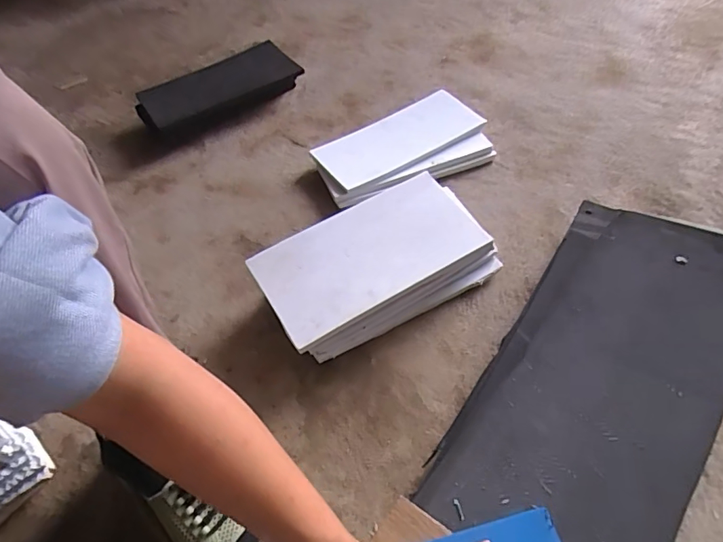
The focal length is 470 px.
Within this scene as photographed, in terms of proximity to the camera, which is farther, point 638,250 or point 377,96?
point 377,96

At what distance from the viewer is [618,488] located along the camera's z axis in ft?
1.417

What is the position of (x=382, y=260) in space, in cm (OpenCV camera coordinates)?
(2.6, -1.3, 59.2)

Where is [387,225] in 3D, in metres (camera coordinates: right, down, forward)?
(0.034, -0.059, 0.618)

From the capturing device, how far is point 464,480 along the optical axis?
1.466ft

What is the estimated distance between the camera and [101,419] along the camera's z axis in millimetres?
244

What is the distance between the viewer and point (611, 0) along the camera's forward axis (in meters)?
1.096

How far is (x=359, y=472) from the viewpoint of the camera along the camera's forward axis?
52.9 cm

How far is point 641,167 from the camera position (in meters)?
0.764

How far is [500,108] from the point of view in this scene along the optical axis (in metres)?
0.886

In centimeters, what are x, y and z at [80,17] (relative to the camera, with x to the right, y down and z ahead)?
(-72.9, -65.9, 121.7)

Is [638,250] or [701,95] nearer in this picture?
[638,250]

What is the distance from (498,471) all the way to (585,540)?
0.088 metres

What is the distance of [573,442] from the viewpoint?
0.461 meters

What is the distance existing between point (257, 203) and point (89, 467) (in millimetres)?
429

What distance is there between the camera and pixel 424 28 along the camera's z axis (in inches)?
41.28

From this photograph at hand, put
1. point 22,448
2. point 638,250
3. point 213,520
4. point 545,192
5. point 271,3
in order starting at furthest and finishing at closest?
point 271,3 > point 545,192 > point 638,250 > point 22,448 > point 213,520

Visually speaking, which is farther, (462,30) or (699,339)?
(462,30)

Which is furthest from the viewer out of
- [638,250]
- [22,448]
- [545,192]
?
[545,192]

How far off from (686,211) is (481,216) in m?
0.304

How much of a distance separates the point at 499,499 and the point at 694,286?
0.341m

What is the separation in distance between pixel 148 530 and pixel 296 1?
115.1 centimetres

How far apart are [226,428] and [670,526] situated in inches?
15.67
